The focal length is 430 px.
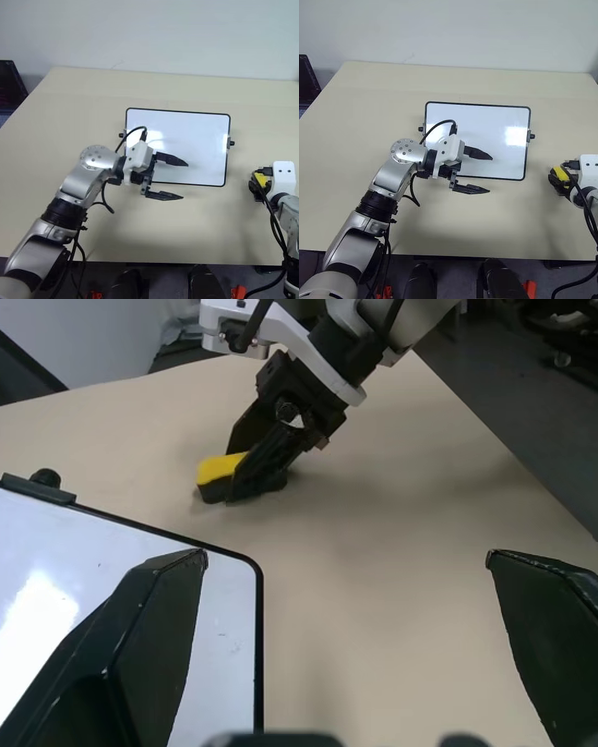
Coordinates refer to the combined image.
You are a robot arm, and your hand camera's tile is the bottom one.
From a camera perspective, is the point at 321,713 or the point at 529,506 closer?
the point at 321,713

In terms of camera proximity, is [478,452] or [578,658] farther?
[478,452]

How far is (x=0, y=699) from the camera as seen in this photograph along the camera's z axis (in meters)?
0.148

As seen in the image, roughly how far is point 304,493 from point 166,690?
0.896 ft

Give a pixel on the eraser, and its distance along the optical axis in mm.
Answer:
(223, 469), 332 mm

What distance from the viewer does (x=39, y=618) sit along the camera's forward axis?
17.4cm

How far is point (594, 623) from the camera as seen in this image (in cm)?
6.5

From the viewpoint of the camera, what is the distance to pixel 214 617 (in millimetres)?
212

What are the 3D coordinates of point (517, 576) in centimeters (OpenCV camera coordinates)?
(4.7, 1.2, 9.0)

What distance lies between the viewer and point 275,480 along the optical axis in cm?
34.2

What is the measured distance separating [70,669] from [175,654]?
0.025 m

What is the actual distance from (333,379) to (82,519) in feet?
0.557

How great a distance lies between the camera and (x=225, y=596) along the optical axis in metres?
0.223

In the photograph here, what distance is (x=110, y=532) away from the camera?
222mm

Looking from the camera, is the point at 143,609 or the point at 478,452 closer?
the point at 143,609

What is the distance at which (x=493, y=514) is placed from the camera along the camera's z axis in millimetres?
300

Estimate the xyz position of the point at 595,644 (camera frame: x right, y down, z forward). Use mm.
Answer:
(46, 19, 64)

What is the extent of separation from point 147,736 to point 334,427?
26.4 centimetres
